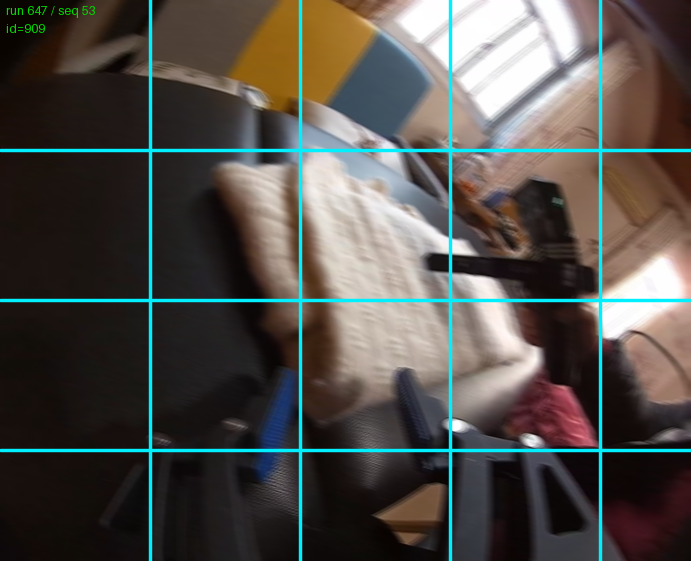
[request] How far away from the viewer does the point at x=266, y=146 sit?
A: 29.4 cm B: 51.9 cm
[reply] A
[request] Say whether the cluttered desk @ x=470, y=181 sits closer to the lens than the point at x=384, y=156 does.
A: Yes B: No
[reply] B
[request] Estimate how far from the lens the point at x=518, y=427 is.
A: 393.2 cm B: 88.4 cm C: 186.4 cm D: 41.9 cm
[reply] B
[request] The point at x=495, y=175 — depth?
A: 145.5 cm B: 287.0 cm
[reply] A
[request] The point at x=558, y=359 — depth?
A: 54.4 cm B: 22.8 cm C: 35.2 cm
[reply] B
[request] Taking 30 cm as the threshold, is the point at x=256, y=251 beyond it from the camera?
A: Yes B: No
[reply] B
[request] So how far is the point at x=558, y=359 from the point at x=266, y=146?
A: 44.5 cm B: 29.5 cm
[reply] A
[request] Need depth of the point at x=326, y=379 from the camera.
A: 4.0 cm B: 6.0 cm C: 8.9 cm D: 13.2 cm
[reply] D
